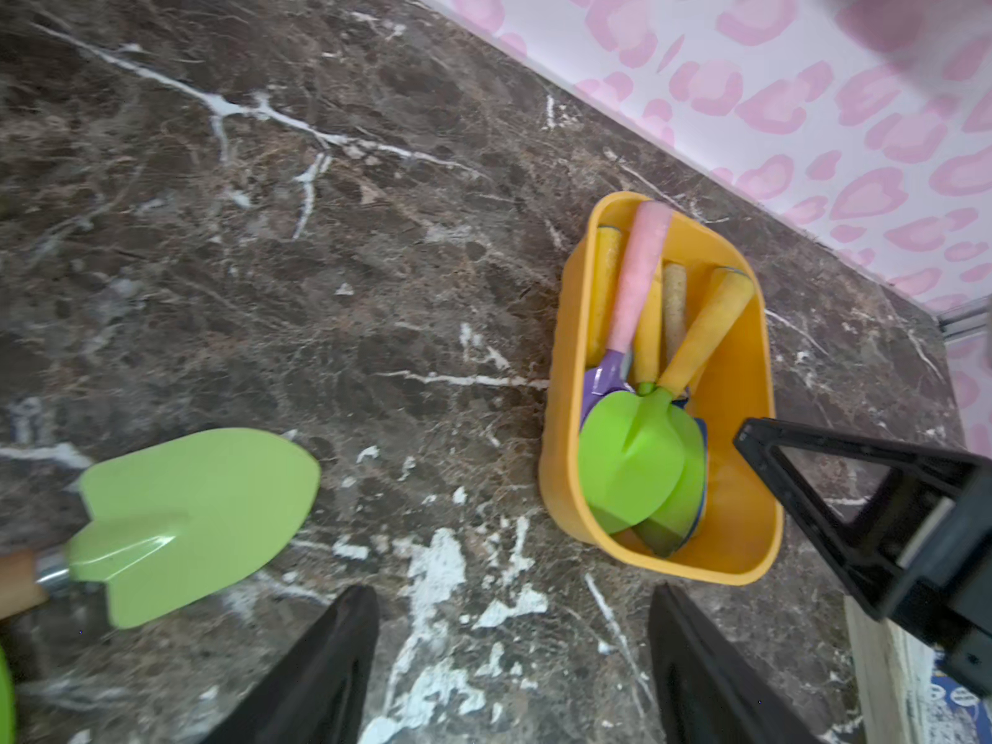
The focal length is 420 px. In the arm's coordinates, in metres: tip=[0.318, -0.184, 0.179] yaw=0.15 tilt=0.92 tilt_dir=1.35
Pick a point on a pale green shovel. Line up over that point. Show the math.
Pale green shovel: at (188, 514)
Spot straight below the gripper: (382, 569)
Error right in the image ~ -0.096 m
Error up in the image ~ 0.025 m
Image right, in the arm's axes = (cos(yaw), sin(yaw)) = (cos(0.15), sin(0.15)) = (0.989, 0.149)
Image up, in the arm's axes = (-sin(yaw), cos(yaw)) = (-0.149, 0.989)
Move = error right * image right + error up * image up = -0.096 * (0.989, 0.149) + 0.025 * (-0.149, 0.989) = (-0.099, 0.010) m
New position = tip + move = (0.318, -0.184) + (-0.099, 0.010) = (0.219, -0.174) m
Distance to move = sqrt((-0.099)**2 + 0.010**2) = 0.100 m
Lined up already (within 0.02 m)? 0.100 >= 0.02, so no
